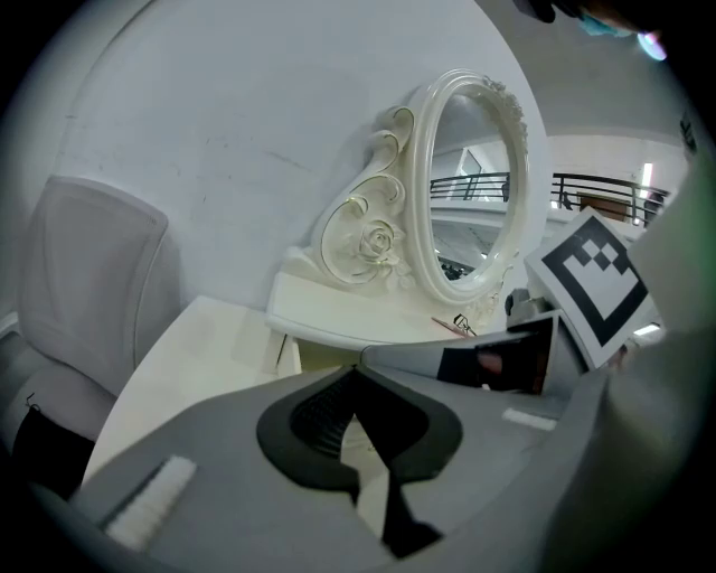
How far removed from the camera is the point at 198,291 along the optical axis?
0.224 meters

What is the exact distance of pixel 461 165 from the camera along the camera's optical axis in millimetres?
3501

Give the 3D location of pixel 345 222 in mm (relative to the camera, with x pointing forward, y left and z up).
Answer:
(239, 12, 90)

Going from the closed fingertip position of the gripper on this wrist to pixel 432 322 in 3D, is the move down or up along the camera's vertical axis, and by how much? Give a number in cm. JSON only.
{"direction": "down", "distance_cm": 3.1}

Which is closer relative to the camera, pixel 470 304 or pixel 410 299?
pixel 410 299

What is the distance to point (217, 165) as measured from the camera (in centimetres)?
18.1

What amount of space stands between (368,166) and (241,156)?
0.200 metres

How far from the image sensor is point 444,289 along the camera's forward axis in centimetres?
35.2

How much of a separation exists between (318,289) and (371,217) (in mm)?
137

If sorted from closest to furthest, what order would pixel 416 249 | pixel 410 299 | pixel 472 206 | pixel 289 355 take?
1. pixel 289 355
2. pixel 416 249
3. pixel 410 299
4. pixel 472 206

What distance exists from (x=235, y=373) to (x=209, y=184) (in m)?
0.265

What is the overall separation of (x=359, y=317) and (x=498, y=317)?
0.694 m

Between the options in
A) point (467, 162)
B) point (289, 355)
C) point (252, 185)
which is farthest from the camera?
point (467, 162)

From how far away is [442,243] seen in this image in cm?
412.1

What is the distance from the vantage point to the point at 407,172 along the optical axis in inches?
9.31

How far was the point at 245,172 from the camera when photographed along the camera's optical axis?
20.2 cm

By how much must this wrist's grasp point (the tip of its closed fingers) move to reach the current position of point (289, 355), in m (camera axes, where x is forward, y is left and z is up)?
(0.026, 0.064, -0.010)

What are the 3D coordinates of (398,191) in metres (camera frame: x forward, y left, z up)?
(0.243, -0.072, 0.145)

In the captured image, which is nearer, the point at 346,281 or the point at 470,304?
the point at 346,281

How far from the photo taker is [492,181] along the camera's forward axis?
3058mm

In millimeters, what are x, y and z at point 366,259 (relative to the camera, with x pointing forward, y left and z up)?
(260, -20, 38)

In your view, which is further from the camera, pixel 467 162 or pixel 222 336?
pixel 467 162

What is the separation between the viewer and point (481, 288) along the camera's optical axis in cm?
42.0

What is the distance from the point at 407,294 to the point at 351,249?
16.2cm

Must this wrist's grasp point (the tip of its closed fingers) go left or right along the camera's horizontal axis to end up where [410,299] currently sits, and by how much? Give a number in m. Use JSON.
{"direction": "right", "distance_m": 0.111}

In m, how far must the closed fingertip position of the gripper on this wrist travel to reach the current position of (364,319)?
0.094

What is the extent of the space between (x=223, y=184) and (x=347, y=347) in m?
0.286
